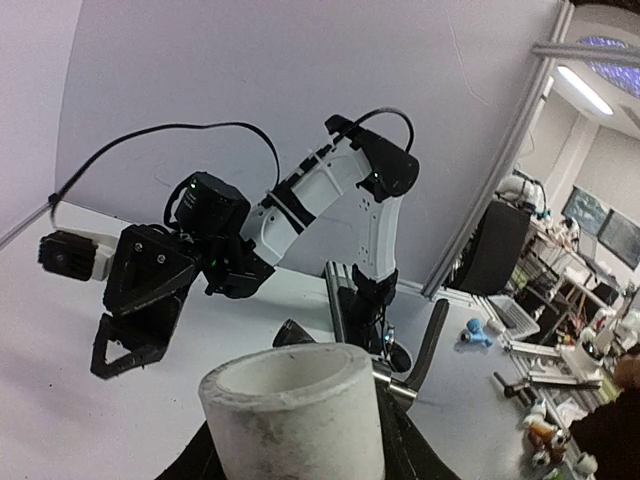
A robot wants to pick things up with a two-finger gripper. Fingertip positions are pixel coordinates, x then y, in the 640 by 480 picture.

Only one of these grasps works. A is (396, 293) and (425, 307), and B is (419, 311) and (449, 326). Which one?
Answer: B

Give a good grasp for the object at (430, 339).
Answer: [[423, 318], [443, 327]]

